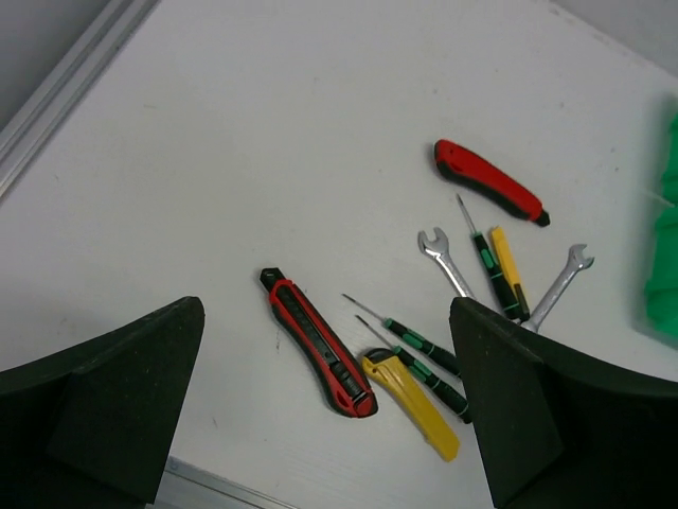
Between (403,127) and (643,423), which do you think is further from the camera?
(403,127)

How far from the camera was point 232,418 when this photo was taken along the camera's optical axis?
1.127 ft

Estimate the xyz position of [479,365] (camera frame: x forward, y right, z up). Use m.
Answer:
(0.120, 0.040, -0.031)

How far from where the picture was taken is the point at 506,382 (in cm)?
10.2

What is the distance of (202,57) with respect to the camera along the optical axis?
419 millimetres

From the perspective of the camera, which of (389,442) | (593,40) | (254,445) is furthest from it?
(593,40)

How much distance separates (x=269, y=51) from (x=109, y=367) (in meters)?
0.429

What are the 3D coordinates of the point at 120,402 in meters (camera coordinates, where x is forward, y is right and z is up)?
(0.094, -0.051, -0.033)

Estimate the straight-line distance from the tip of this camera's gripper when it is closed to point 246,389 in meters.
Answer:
0.235

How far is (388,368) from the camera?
371 mm

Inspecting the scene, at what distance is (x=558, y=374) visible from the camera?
0.257ft

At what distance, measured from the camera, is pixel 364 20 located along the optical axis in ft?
1.579

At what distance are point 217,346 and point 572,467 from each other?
1.048 ft

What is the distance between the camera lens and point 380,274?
407mm

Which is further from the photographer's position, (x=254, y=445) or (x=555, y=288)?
(x=555, y=288)

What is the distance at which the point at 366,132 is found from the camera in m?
0.443

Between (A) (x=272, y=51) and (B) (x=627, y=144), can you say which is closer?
(A) (x=272, y=51)

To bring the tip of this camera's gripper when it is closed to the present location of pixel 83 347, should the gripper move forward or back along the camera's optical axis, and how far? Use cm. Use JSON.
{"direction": "back", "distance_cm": 5.4}

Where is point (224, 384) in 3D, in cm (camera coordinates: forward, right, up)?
(34.8, -9.9, -10.5)

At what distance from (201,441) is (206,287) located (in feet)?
0.416

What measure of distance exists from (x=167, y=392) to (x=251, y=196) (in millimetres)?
294

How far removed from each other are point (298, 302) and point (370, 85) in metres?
0.262

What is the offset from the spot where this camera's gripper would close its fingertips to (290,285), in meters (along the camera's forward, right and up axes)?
(0.216, -0.039, -0.006)

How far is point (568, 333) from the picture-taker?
0.445 meters

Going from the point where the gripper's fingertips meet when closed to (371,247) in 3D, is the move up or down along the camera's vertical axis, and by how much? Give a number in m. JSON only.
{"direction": "up", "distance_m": 0.029}

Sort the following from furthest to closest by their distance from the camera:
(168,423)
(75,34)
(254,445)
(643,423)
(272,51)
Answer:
1. (75,34)
2. (272,51)
3. (254,445)
4. (168,423)
5. (643,423)

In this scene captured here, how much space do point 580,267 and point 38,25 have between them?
0.644 meters
